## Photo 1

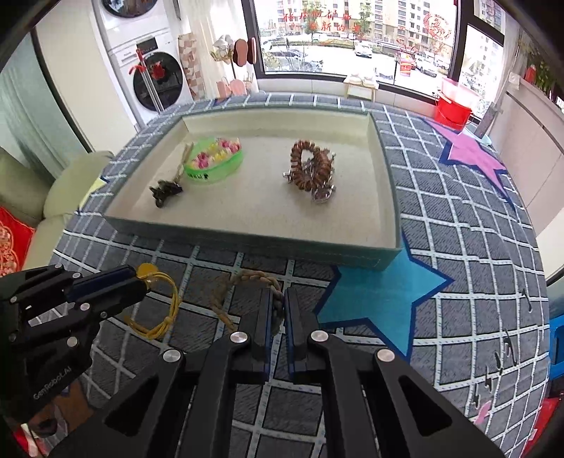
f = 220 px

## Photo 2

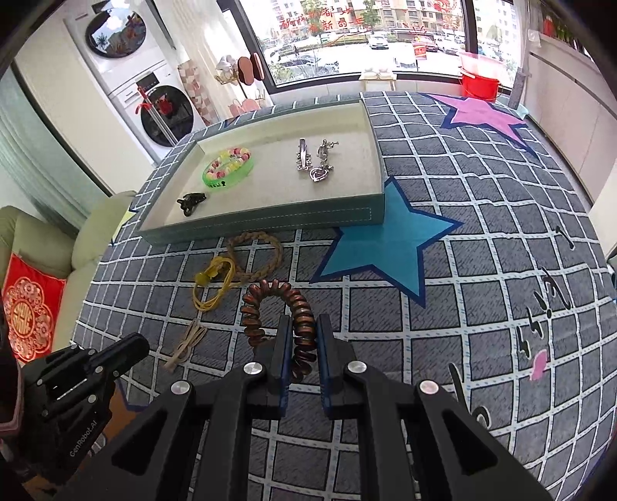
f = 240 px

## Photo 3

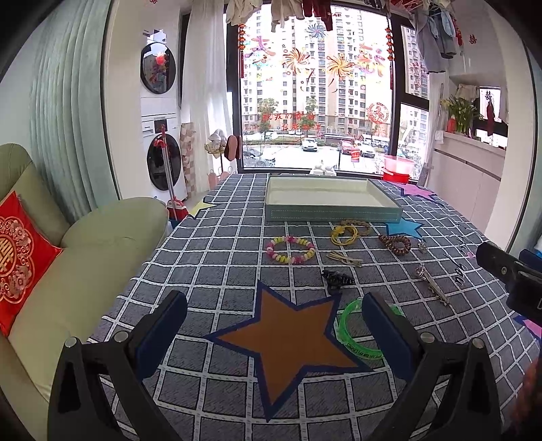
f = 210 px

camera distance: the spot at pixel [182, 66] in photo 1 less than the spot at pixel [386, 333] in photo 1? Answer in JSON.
{"estimate": false}
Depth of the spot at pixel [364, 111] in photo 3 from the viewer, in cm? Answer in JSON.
{"estimate_cm": 184.4}
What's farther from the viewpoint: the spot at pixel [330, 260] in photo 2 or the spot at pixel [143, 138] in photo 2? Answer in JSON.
{"estimate": "spot at pixel [143, 138] in photo 2"}
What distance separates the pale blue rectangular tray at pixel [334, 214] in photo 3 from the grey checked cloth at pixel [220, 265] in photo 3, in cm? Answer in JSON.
{"estimate_cm": 23.1}
